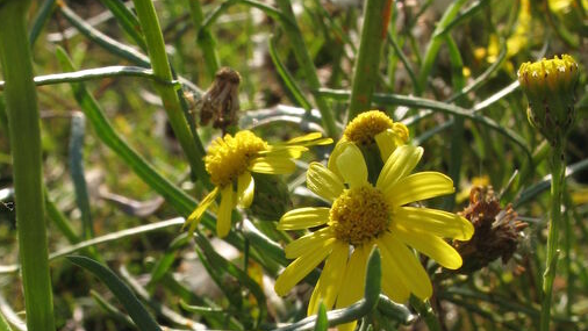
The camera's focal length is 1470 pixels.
The yellow daisy-like flower head @ (370,229) is roughly 2 centimetres across.
The object referred to as the yellow ray petal @ (431,222) is roughly 1 centimetre long.
Of the yellow daisy-like flower head @ (370,229) and the green stem @ (35,236), the more distant from the viewpoint is the yellow daisy-like flower head.
From the viewpoint of this photo, the yellow ray petal @ (431,222) is 19 centimetres away.
